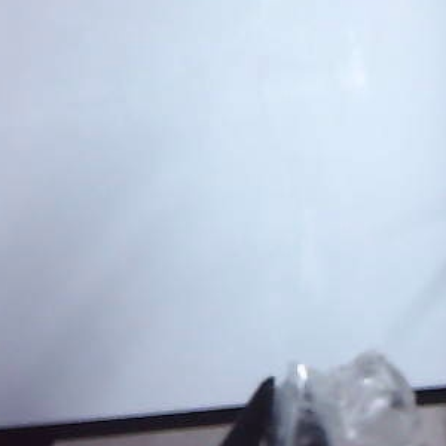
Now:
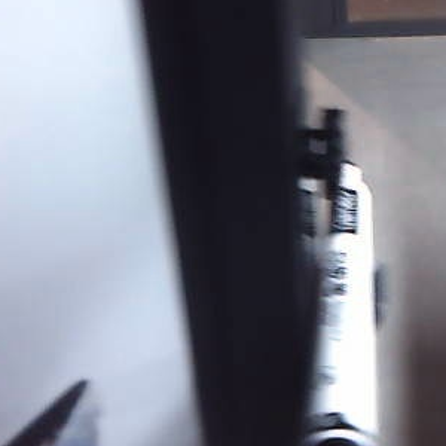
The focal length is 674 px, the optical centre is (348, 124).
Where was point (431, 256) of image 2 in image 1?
out of view
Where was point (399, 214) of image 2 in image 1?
hidden
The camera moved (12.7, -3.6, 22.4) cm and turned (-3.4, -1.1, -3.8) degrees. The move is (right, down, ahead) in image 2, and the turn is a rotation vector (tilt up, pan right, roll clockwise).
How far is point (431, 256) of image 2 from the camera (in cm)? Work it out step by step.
Match in image 1: out of view, so can't triangulate
Depth ≈ 149.2 cm
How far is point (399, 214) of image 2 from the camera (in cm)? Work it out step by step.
Match in image 1: hidden, so can't triangulate
Depth ≈ 163.2 cm
